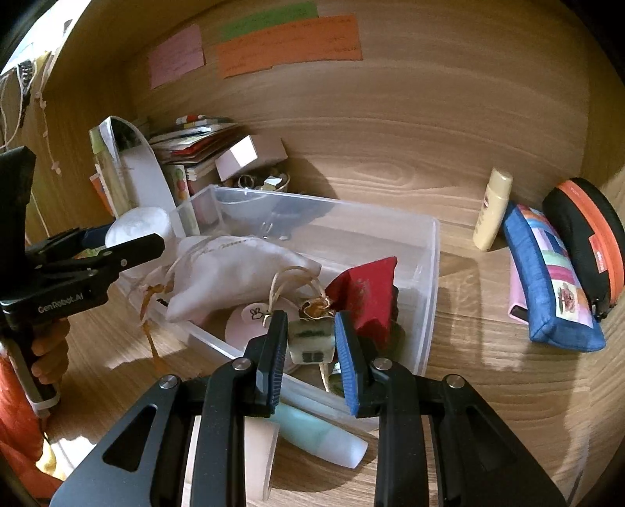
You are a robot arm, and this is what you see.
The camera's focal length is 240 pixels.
How far away from the viewer does the point at x=483, y=242 sit? A rough figure will do. 0.24m
What's the camera-distance offset of the point at x=480, y=215 beyond the wooden desk at x=489, y=390? A rough figure will do. 0.11m
What's the front-to-back distance from the point at x=118, y=249 to the point at x=232, y=129, relative to the camera? A rough figure will do. 0.18m
How far away does the pale box at x=250, y=153 sit from the point where this was shot? A rough figure will do. 0.27m
Tell me how far into the scene the point at x=208, y=314 sits, measured from the camera. A rough figure will do. 0.14m
What depth does the camera see the point at x=374, y=380 at? A rough figure will do. 0.07m
Estimate how far from the lens the point at x=150, y=292 is. A rough figure will do. 0.14m
